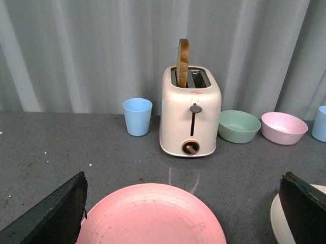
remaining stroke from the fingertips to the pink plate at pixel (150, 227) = 19 cm
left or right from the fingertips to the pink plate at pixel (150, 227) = left
